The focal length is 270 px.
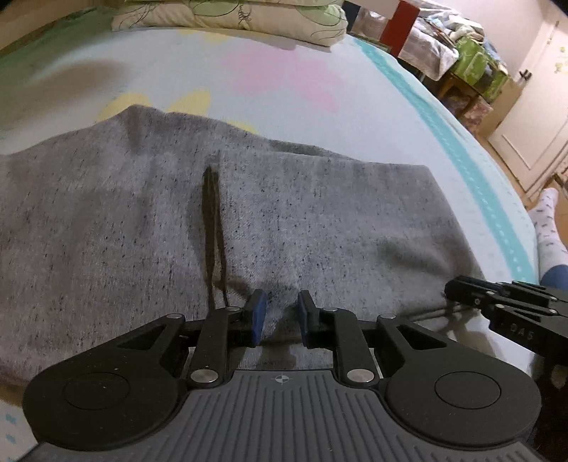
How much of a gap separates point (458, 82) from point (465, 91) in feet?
0.437

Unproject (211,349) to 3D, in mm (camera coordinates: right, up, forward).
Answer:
(-22, -32, 73)

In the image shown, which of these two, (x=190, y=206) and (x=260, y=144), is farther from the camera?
(x=260, y=144)

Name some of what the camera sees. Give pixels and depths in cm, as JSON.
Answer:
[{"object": "dark drawstring", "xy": [213, 227], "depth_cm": 16.8}]

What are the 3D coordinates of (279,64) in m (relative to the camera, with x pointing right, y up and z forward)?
(-0.011, 0.348, 0.431)

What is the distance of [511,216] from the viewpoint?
38.1 centimetres

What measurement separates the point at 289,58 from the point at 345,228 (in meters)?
0.476

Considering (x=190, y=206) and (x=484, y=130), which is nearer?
(x=190, y=206)

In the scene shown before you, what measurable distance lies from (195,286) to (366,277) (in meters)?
0.114

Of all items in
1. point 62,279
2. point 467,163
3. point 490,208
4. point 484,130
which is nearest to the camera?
point 62,279

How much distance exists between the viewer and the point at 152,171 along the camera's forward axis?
0.178 m

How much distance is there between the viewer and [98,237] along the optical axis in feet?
0.469

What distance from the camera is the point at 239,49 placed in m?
0.436

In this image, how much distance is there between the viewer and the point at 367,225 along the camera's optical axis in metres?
0.203

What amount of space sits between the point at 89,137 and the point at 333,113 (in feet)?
1.042

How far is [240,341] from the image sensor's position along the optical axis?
0.315ft

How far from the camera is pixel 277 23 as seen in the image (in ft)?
1.754

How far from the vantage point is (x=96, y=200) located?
0.153 metres
